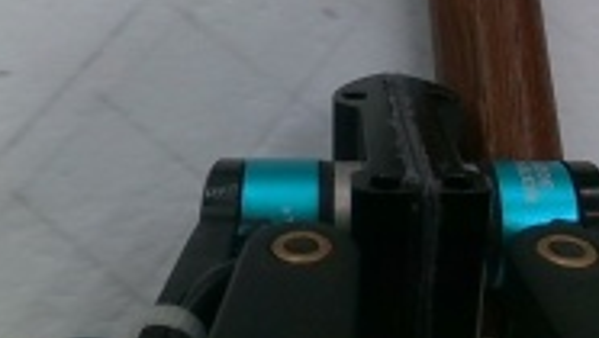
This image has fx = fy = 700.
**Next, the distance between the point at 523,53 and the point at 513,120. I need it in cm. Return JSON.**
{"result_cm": 0.9}

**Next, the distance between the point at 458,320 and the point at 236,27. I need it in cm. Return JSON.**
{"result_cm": 6.3}

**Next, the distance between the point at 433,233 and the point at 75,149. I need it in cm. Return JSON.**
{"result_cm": 6.2}

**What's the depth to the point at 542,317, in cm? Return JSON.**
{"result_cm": 6.2}

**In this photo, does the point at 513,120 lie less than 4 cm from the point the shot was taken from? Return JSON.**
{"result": false}

